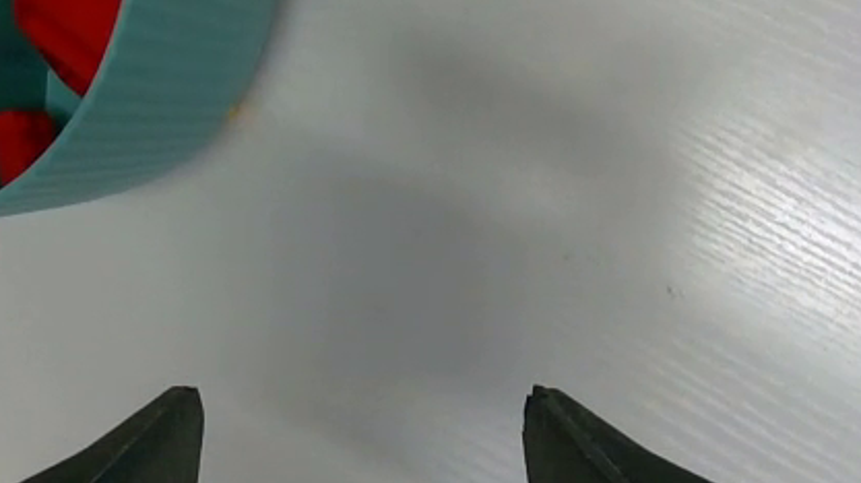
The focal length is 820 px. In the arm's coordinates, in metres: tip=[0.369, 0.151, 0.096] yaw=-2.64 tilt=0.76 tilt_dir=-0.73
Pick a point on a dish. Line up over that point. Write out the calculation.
Dish: at (199, 31)
Spot straight below the gripper: (472, 304)
Offset right in the image ≈ -0.057 m
Offset up in the image ≈ 0.076 m
Image right, in the arm's axes = (cos(yaw), sin(yaw)) = (cos(-2.64), sin(-2.64)) = (-0.877, -0.481)
Image up, in the arm's axes = (-sin(yaw), cos(yaw)) = (0.481, -0.877)
Move = offset right × image right + offset up × image up = -0.057 × (-0.877, -0.481) + 0.076 × (0.481, -0.877) = (0.087, -0.039) m
New position = tip + move = (0.369, 0.151) + (0.087, -0.039) = (0.456, 0.112) m
Distance to move = √(0.087² + (-0.039)²) = 0.095 m
Lined up before moving (within 0.02 m)? 0.095 ≥ 0.02, so no
